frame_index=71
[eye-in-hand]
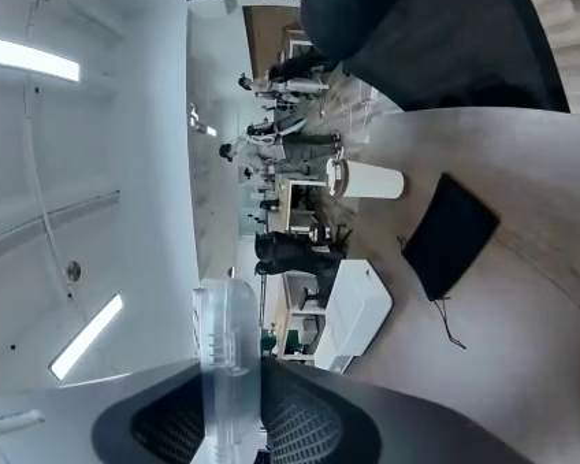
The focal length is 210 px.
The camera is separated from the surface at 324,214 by 3.71 m.
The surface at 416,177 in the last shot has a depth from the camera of 0.47 m.
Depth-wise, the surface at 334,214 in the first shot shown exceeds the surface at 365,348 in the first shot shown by 2.64 m.
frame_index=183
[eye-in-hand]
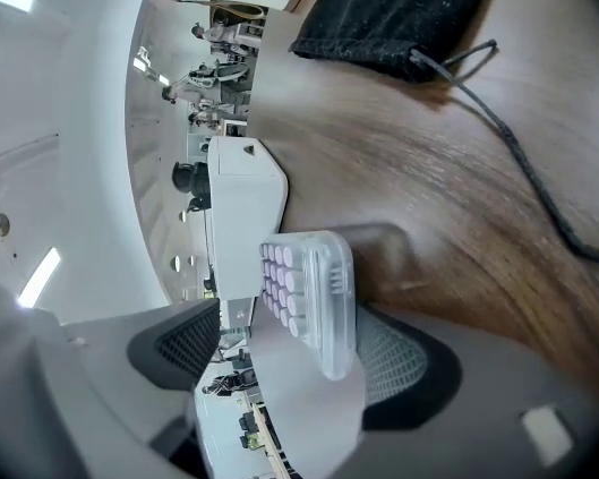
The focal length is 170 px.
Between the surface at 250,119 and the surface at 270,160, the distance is 0.25 m.
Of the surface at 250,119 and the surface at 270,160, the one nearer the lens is the surface at 270,160.
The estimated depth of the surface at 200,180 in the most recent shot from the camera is 1.20 m.
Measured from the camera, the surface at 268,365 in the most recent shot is 0.37 m away.
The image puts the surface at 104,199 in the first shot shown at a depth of 2.34 m.
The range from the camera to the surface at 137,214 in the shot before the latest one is 2.80 m.
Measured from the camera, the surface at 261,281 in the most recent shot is 0.30 m away.
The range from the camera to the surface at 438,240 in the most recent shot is 0.07 m.
